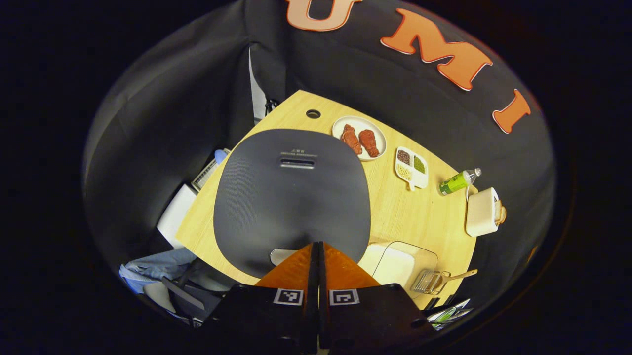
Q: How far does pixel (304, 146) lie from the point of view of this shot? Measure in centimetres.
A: ~25.0cm
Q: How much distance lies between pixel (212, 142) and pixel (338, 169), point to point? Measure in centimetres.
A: ~99.0cm
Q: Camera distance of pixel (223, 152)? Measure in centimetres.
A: ~108.7cm
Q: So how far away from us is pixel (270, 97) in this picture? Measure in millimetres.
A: ~926mm
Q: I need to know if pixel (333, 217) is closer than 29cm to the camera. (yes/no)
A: Yes
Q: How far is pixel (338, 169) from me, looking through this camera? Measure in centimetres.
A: ~24.0cm
